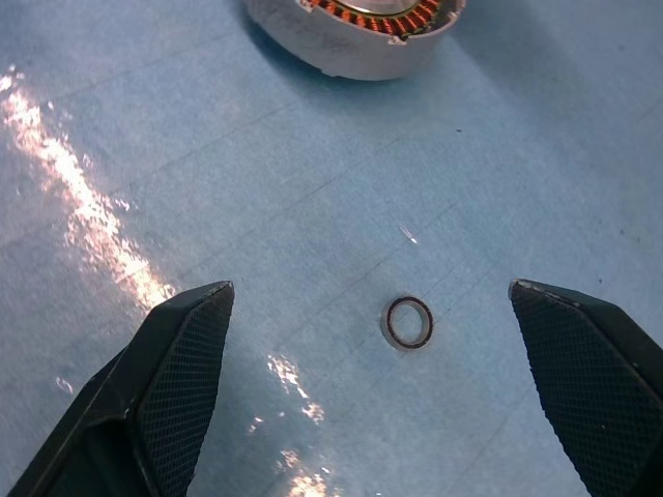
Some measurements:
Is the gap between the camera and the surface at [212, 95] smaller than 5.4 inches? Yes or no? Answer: No
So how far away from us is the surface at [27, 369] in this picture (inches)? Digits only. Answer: 4.8
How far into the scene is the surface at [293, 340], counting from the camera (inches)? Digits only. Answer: 6.1
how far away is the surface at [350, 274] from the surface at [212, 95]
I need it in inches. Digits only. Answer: 3.9
